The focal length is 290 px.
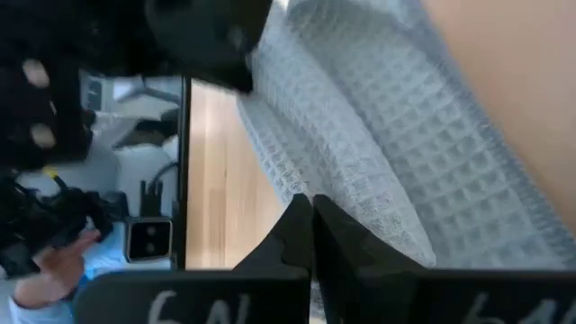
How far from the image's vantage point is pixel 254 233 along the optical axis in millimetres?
226

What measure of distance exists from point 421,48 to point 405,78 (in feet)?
0.046

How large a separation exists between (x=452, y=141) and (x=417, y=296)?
9.3 centimetres

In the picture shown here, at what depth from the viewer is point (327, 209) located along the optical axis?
0.089 metres

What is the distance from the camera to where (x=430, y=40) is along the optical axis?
122 mm

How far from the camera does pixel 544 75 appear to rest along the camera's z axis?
0.301ft

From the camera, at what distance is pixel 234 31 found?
9.5 cm

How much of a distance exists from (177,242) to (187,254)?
0.061ft

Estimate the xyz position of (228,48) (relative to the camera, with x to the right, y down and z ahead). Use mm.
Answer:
(-20, -38, 96)

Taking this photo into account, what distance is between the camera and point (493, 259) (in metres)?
0.101

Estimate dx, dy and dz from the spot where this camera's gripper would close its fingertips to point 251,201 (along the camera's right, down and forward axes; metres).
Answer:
(-0.039, 0.012, 0.122)

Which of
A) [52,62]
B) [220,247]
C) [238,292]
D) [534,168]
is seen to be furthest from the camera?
[220,247]

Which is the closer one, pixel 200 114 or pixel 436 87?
pixel 436 87

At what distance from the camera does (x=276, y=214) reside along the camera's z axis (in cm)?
20.4

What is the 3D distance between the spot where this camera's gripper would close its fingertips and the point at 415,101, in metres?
0.066

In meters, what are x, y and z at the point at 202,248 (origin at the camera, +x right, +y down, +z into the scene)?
(-0.089, 0.091, 0.306)

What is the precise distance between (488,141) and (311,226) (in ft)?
0.248

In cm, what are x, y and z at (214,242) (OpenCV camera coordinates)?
(-7.1, 7.8, 28.5)

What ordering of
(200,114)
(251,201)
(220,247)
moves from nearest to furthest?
(251,201), (220,247), (200,114)

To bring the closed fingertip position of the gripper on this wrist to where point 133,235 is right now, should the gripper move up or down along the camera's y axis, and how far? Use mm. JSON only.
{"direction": "down", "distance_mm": 61}

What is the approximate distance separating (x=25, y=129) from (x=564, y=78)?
0.185 metres

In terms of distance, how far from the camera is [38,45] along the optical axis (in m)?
0.113

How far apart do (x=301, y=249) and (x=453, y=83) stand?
0.095 m

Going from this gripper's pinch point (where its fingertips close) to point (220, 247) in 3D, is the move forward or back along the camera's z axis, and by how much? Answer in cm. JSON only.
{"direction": "forward", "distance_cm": 16.4}

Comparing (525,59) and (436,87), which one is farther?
(436,87)

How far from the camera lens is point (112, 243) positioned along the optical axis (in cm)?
31.9
